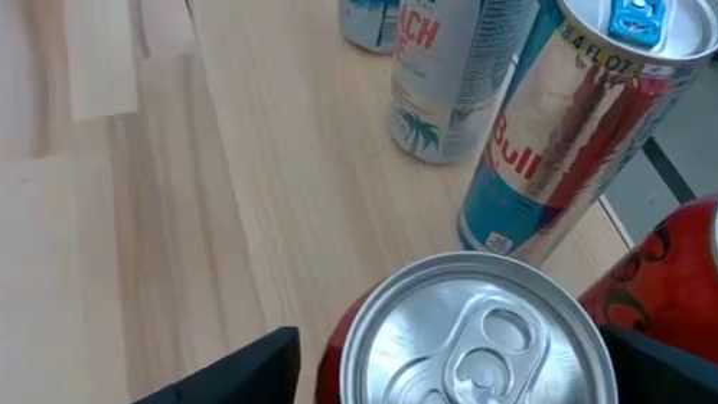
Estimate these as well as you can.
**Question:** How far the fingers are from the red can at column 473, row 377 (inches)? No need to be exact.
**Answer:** Looks like 1in.

